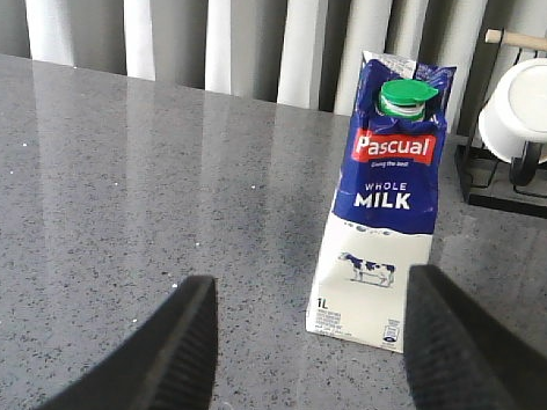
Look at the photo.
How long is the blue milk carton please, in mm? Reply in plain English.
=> The estimated length of the blue milk carton is 201 mm.
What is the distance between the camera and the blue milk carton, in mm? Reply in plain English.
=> Relative to the camera, the blue milk carton sits at a depth of 359 mm.
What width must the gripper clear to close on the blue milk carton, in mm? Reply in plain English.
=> The breadth of the blue milk carton is about 65 mm.
